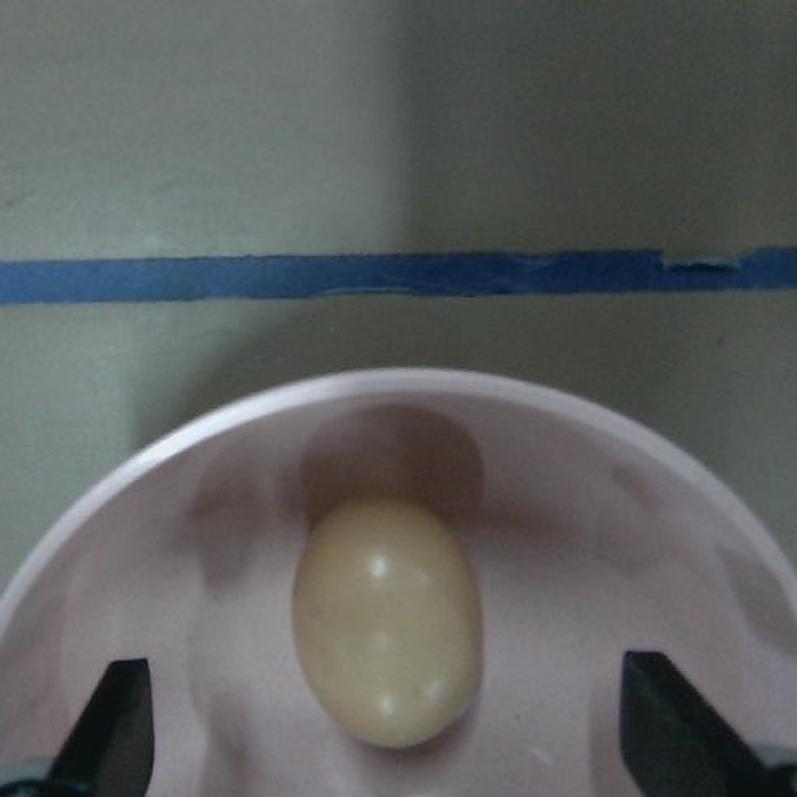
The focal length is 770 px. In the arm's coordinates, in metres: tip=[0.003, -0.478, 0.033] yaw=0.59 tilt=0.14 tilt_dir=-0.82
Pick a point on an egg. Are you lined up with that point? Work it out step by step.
Egg: at (387, 605)
Where the gripper would land: (378, 670)
Error right in the picture: about 0.002 m
Error up in the picture: about 0.013 m
Picture right, in the arm's axes = (cos(yaw), sin(yaw)) = (cos(0.59), sin(0.59)) = (0.831, 0.556)
Picture up, in the arm's axes = (-sin(yaw), cos(yaw)) = (-0.556, 0.831)
Move = error right * picture right + error up * picture up = 0.002 * (0.831, 0.556) + 0.013 * (-0.556, 0.831) = (-0.006, 0.012) m
Goal = tip + move = (0.003, -0.478) + (-0.006, 0.012) = (-0.003, -0.466) m
Length of the move = sqrt((-0.006)^2 + 0.012^2) = 0.013 m
Lined up (within 0.02 m)? 0.013 < 0.02, so yes
